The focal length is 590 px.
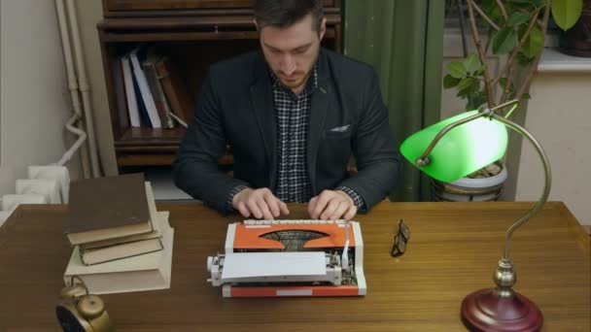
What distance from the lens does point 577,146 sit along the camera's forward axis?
2.56 metres

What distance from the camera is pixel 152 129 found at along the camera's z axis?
7.62 ft

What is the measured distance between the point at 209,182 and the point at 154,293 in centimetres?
44

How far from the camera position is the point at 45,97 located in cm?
226

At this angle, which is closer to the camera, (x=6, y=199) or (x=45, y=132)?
(x=6, y=199)

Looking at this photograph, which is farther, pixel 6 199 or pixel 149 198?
pixel 6 199

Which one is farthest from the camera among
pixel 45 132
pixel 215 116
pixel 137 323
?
pixel 45 132

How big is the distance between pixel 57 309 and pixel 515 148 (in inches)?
85.4

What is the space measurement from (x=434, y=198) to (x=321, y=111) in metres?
1.03

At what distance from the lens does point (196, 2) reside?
6.86ft

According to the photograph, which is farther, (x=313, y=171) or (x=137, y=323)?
(x=313, y=171)

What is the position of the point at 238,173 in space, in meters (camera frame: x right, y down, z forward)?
(-0.18, 0.02, 1.85)

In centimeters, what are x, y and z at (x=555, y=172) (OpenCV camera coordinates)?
(115, 3, 261)

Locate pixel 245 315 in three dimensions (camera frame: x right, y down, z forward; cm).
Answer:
(-9, 27, 106)

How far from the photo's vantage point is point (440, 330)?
1013mm

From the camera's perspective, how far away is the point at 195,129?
1716 mm

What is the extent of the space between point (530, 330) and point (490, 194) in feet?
4.61

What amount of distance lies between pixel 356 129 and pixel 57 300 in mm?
954

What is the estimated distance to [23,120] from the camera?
6.63 ft

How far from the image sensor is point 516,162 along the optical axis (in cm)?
262

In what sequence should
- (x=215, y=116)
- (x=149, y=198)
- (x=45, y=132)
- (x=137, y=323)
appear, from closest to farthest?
(x=137, y=323) → (x=149, y=198) → (x=215, y=116) → (x=45, y=132)

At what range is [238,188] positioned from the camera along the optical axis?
1453mm

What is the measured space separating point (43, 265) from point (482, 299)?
0.86 meters
